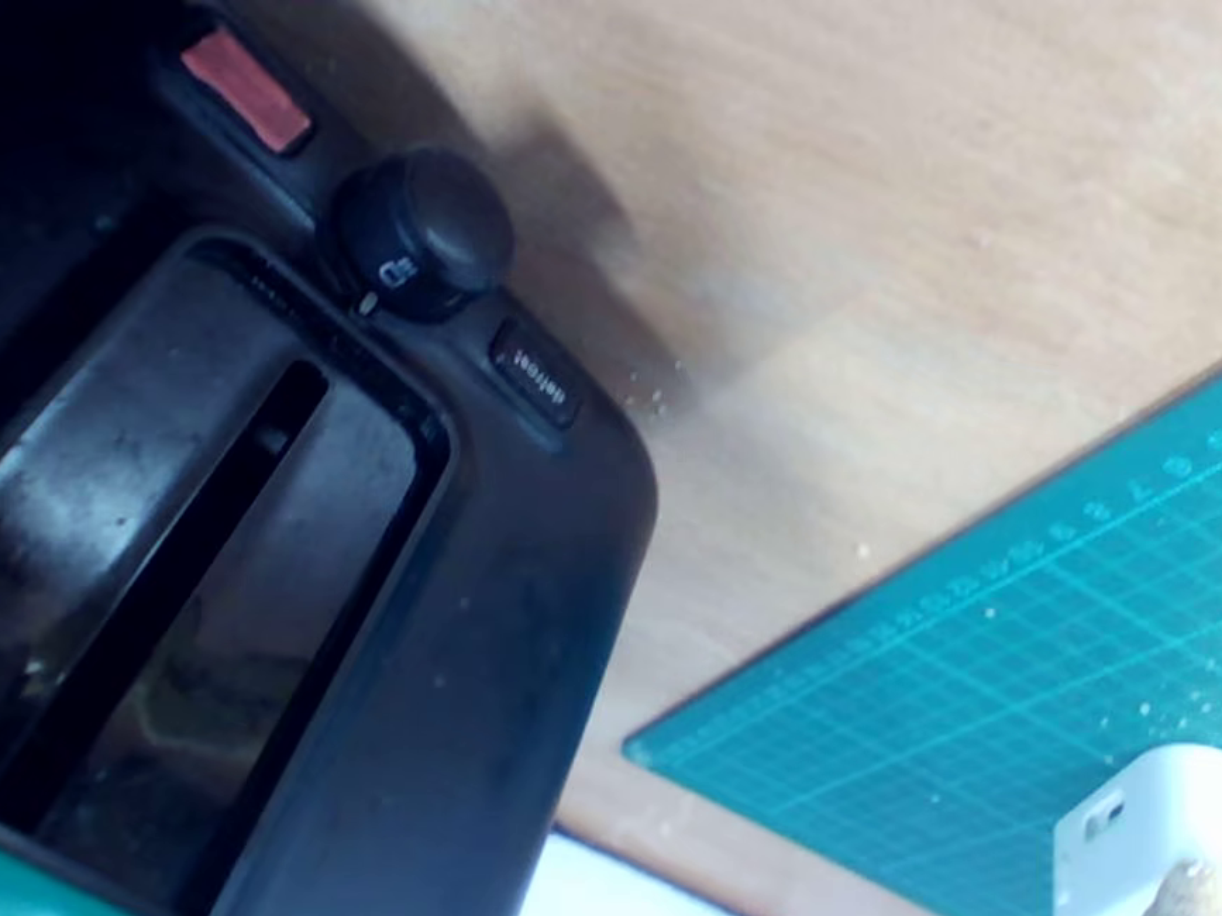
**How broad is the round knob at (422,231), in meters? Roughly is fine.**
approx. 0.04 m

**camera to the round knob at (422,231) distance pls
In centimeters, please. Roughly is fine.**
approx. 24 cm

